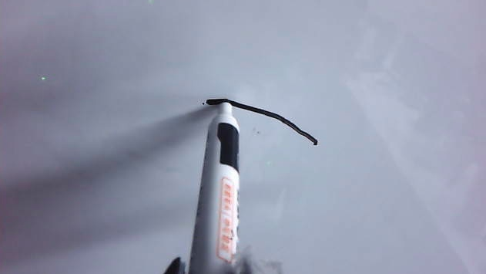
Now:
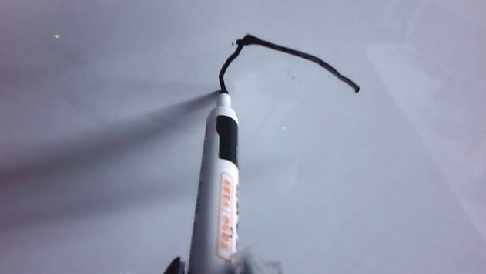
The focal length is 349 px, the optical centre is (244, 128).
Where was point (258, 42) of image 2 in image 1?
[226, 102]
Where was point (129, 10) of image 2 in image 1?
[111, 75]
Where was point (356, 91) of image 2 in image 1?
[315, 144]
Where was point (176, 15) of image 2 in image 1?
[153, 80]
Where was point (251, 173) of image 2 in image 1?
hidden
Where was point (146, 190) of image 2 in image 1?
[126, 237]
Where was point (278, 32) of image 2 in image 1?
[243, 94]
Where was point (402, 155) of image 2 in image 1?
[361, 201]
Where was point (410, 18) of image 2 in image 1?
[356, 83]
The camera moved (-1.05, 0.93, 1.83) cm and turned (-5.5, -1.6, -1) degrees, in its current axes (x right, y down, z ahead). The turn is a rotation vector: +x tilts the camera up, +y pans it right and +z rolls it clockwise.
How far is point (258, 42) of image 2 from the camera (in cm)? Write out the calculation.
Same point in image 1: (226, 102)
Lens distortion: small
Corrected for the turn = (226, 102) rotated by (5.5, 1.6, 1) degrees = (236, 68)
Parallax in y = 68 - 42 = 26 px
Pixels from centre = 68 - 128 = -60 px
Depth = (focal length * move down - pixels from centre * move ahead) / parallax = (349 * 0.93 - (-60) * 1.83) / 26 = (324.57 - (-109.8)) / 26 = 434.37 / 26 = 16.7 cm
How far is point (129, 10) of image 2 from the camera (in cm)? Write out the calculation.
Same point in image 1: (111, 75)
Lens distortion: small
Corrected for the turn = (111, 75) rotated by (5.5, 1.6, 1) degrees = (121, 39)
Parallax in y = 39 - 10 = 29 px
Pixels from centre = 39 - 128 = -89 px
Depth = (focal length * move down - pixels from centre * move ahead) / parallax = (349 * 0.93 - (-89) * 1.83) / 29 = (324.57 - (-162.87)) / 29 = 487.44 / 29 = 16.8 cm
